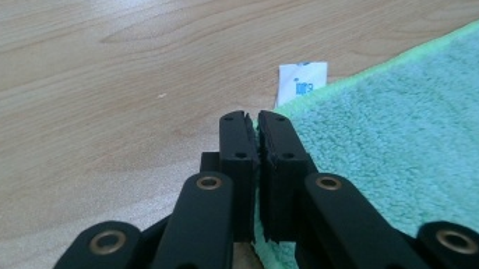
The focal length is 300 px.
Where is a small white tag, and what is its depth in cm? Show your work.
Pixel: (302, 75)
Edge pixels: (279, 85), (325, 82)
Span in the image = √((325 - 279)² + (85 - 82)²) = 46 px
Real span ≈ 2.0 cm
Depth = focal length · real span / span in the image = 300 · 2.0 / 46 = 13.0 cm
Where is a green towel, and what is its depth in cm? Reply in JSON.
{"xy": [414, 127], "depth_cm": 11.3}
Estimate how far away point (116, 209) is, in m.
0.101
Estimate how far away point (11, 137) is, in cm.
10.7
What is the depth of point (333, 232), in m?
0.061
